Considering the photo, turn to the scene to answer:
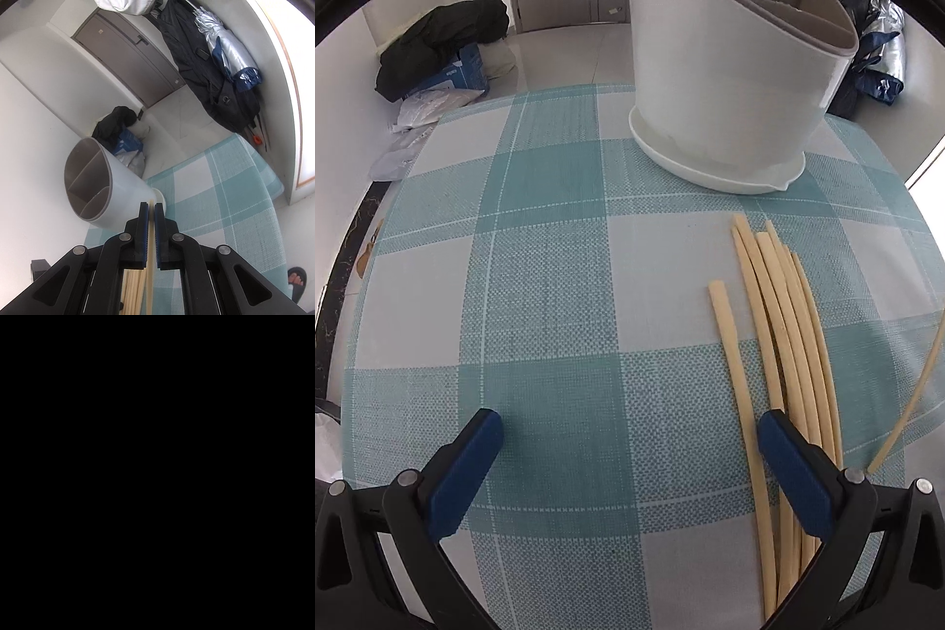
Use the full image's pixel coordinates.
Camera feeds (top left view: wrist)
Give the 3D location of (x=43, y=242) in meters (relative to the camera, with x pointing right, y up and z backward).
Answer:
(-0.762, -0.559, -0.660)

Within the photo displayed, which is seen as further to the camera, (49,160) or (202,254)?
(49,160)

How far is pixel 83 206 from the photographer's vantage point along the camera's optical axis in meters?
0.218

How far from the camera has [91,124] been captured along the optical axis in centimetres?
147.4

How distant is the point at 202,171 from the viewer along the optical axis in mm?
250

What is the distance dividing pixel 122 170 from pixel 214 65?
0.322 m

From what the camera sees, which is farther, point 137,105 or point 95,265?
point 137,105

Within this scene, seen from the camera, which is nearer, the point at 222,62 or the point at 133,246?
the point at 133,246

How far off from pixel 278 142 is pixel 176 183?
359 mm

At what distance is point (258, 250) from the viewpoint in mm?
109

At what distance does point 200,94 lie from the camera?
38.6 cm

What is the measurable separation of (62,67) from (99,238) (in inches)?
80.98

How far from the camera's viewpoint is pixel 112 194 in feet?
0.577

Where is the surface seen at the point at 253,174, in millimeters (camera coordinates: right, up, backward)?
(133, -21, -176)

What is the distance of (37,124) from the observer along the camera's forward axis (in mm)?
943

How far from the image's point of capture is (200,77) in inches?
13.19

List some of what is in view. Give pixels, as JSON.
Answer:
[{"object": "single chopstick", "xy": [150, 242]}]

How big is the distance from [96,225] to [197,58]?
0.410 m
